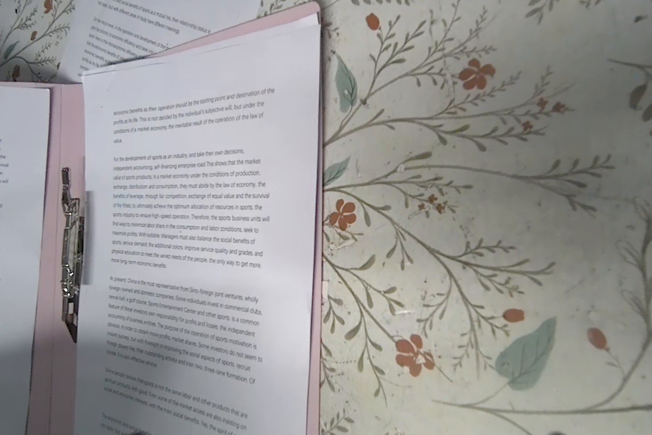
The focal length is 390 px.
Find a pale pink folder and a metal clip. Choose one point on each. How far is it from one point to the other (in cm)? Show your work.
Pale pink folder: at (51, 377), depth ≈ 31.6 cm
Metal clip: at (73, 249), depth ≈ 30.5 cm
Gap in the image plane ≈ 10.1 cm
Depth gap = 31.6 − 30.5 = 1.1 cm
Distance = √(gap in the image plane² + depth gap²) = √(10.1² + 1.1²) = 10.2 cm
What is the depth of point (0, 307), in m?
0.323
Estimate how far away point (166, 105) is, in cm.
26.9
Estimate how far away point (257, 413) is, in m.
0.225
